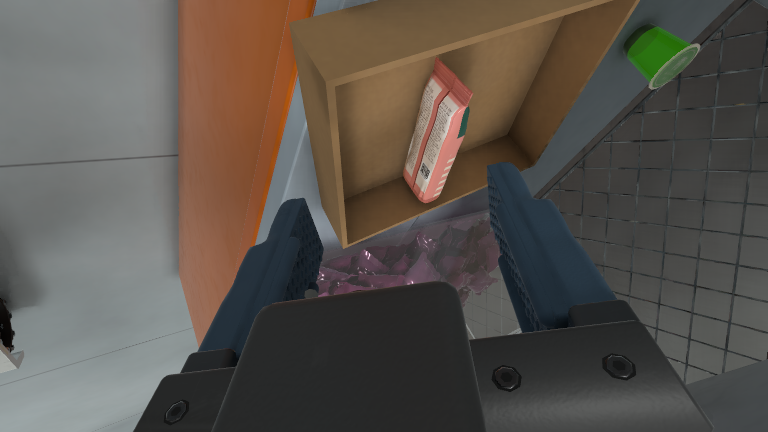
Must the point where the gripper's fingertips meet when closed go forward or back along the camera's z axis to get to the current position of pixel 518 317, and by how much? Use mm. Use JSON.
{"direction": "back", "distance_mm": 44}

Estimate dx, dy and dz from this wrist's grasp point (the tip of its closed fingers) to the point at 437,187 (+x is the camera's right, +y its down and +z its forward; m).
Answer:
(0.038, -0.021, 0.154)

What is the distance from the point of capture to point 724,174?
56.5 centimetres

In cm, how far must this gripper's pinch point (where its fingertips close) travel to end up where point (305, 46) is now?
8.8

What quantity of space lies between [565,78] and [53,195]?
2.482 feet

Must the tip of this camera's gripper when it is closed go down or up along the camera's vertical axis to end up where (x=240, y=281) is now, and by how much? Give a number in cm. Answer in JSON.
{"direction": "down", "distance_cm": 2.3}

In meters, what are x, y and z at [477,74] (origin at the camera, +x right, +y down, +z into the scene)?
(0.068, -0.103, 0.278)

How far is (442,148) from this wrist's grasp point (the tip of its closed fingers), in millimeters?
123

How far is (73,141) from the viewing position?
56.4 cm

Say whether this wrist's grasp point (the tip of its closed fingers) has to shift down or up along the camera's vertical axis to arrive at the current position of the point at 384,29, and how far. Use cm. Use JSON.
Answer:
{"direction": "up", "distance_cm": 8.8}

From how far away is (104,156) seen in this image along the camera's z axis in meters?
0.607

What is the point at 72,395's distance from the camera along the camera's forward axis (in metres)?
1.243

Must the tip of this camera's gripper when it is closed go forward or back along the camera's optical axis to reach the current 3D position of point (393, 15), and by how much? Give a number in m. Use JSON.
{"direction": "forward", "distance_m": 0.032}

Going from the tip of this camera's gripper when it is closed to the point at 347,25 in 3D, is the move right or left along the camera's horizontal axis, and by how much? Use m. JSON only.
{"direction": "left", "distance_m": 0.024}

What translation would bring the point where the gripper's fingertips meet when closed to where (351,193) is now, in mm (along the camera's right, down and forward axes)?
(-34, -17, 170)

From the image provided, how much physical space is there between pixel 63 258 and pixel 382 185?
750mm

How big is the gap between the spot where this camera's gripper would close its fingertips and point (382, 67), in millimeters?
67

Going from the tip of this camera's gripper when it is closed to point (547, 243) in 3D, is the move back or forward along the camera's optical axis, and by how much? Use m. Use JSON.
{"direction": "back", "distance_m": 0.056}

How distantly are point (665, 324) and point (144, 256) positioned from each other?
1.046 metres

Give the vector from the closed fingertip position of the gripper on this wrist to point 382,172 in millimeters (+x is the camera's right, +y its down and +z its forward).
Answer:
(-8, -34, 166)
